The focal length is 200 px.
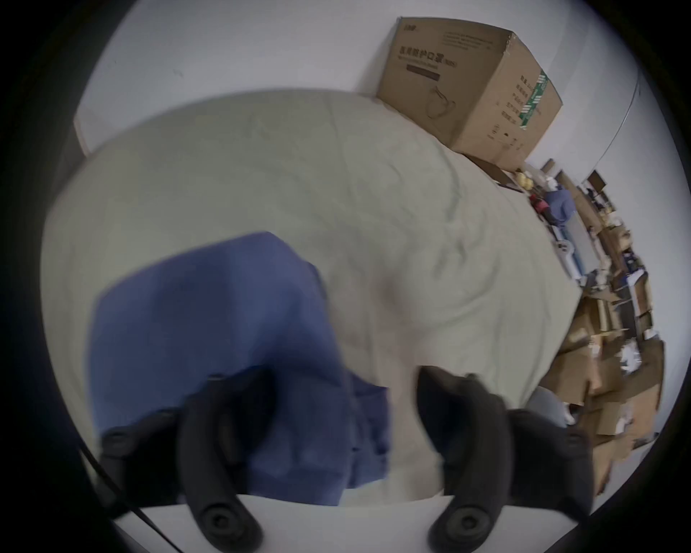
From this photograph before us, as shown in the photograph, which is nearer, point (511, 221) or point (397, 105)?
point (511, 221)

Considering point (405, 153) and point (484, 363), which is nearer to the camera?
point (484, 363)

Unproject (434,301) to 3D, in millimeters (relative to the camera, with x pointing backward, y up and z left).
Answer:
(-206, -27, -95)

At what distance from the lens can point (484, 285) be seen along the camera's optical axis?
0.24m

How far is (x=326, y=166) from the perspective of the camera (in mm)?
277

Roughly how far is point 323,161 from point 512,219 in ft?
1.46

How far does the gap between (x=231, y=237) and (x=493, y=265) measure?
351 mm

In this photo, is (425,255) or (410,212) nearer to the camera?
(425,255)

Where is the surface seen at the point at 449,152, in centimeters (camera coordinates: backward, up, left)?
(-47.9, 36.9, -30.5)

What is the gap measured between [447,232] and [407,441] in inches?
10.24

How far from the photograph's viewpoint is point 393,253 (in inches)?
8.65

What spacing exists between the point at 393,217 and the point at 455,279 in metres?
0.11

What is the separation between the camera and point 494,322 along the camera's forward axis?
0.707ft

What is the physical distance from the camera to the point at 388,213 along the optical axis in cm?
25.1

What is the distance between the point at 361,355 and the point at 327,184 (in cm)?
21.4

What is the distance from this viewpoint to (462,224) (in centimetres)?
28.8

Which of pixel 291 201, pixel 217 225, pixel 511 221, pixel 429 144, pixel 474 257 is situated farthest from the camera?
pixel 429 144

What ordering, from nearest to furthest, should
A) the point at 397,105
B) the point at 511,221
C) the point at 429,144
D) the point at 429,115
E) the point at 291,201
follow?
1. the point at 291,201
2. the point at 511,221
3. the point at 429,144
4. the point at 429,115
5. the point at 397,105

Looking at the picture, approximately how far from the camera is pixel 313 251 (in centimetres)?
19.6

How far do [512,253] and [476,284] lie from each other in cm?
16.2

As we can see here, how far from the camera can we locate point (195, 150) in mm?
252

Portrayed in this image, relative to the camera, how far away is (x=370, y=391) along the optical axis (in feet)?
0.49

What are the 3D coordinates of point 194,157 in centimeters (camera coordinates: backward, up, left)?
(-24.1, 20.0, 25.4)
